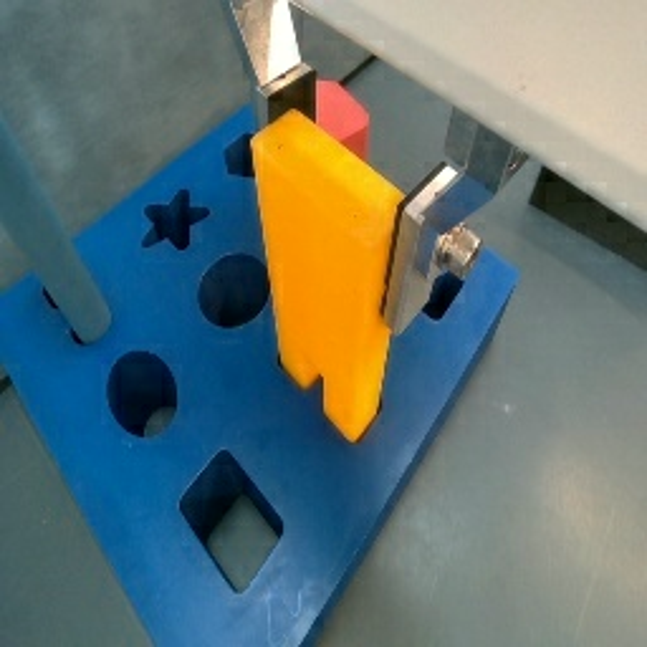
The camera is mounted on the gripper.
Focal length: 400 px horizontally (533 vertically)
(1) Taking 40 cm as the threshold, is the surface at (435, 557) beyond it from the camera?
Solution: No
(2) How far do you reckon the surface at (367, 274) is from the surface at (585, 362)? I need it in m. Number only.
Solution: 0.219
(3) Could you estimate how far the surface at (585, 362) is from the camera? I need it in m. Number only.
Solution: 0.261
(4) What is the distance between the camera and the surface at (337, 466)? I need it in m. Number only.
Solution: 0.185
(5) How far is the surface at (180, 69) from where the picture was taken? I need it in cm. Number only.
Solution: 32.3
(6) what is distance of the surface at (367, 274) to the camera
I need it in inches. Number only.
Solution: 4.7
